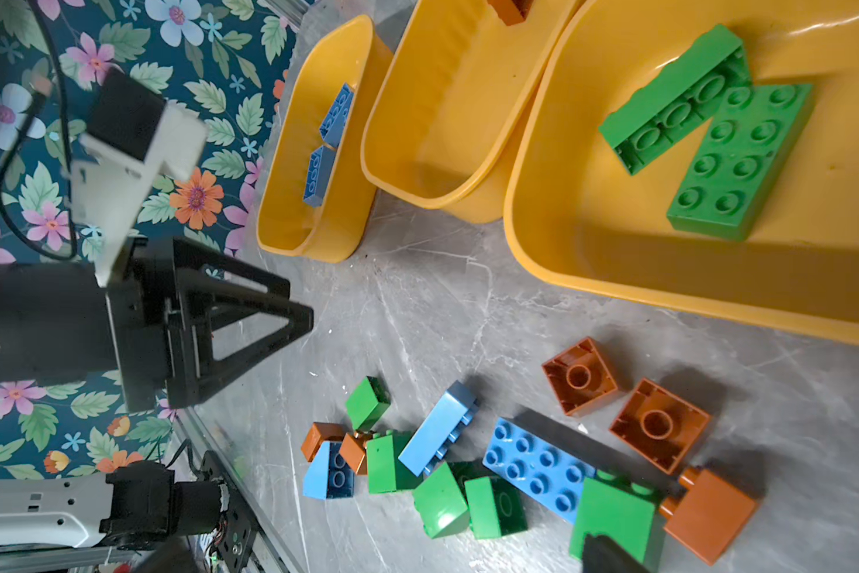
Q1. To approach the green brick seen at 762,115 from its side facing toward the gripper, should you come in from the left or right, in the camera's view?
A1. left

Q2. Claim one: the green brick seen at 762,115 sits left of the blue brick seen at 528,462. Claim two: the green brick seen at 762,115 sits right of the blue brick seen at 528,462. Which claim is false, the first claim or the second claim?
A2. the first claim

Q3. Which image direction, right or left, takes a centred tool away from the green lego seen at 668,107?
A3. left

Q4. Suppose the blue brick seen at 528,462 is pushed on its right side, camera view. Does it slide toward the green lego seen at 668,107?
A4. no

